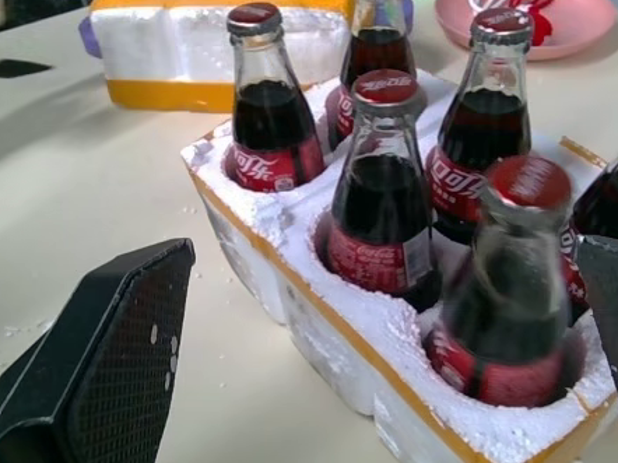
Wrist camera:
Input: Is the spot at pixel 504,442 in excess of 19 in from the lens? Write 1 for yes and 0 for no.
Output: 0
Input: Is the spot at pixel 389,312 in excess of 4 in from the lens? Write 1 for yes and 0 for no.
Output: 1
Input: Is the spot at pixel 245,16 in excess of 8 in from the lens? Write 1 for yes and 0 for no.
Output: 1
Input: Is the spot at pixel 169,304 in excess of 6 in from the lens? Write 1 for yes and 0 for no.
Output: 0
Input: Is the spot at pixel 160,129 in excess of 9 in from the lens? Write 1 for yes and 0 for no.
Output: 1
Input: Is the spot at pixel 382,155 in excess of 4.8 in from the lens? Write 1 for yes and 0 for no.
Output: 1
